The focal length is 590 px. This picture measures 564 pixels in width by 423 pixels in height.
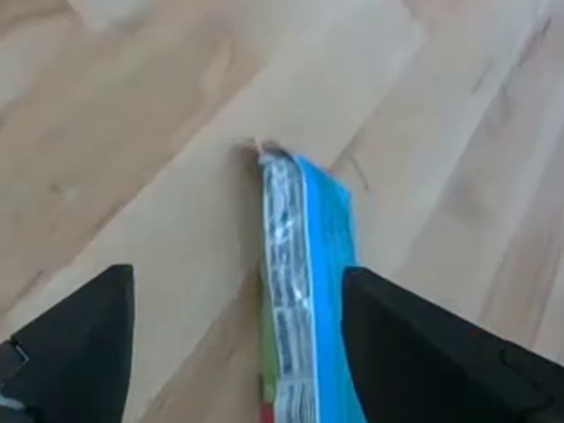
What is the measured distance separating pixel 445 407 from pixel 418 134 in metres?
0.192

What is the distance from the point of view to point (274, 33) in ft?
0.713

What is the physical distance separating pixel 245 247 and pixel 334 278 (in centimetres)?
3.1

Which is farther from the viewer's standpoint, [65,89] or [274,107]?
[274,107]

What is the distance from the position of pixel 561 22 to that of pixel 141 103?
283mm

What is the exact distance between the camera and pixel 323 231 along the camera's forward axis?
180mm

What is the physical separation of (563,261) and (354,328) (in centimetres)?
23.1

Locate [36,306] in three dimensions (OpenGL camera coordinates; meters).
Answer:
(-0.064, -0.025, -0.145)

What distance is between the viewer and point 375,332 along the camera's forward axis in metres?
0.093

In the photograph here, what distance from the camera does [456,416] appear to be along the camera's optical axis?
0.243ft

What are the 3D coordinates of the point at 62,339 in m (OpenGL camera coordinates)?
(-0.028, -0.016, -0.072)

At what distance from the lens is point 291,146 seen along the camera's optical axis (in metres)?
0.211

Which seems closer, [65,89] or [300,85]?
[65,89]

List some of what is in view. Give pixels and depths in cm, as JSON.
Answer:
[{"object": "bright blue bar", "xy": [303, 308], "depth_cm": 17.0}]

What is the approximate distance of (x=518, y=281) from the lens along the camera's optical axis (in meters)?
0.275

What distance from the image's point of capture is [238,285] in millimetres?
184

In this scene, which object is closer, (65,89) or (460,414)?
(460,414)

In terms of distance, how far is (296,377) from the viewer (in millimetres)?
166
